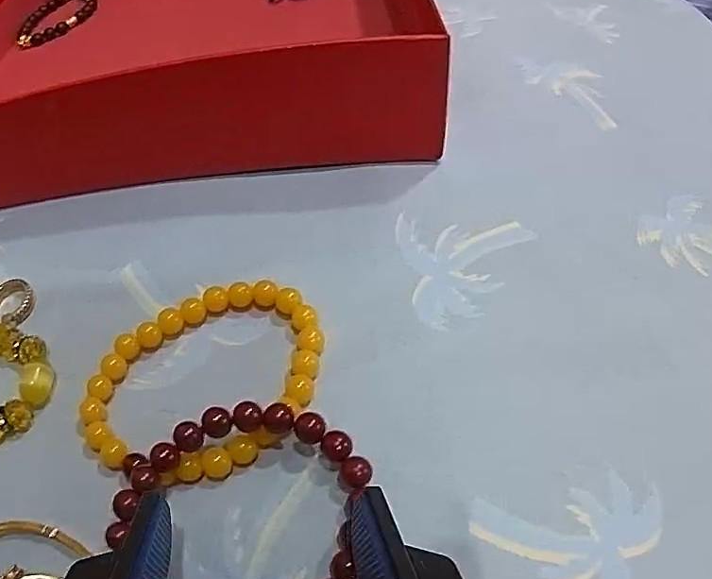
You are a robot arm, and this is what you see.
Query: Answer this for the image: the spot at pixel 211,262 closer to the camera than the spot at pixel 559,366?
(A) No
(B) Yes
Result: A
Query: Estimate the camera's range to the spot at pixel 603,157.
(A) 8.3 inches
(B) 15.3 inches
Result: A
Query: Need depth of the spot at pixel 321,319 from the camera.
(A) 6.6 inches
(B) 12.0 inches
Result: A
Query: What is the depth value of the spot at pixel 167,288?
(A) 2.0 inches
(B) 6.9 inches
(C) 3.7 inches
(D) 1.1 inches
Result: B
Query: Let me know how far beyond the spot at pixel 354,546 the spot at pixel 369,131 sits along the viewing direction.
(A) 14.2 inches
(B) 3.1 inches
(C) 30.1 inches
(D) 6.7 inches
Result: B
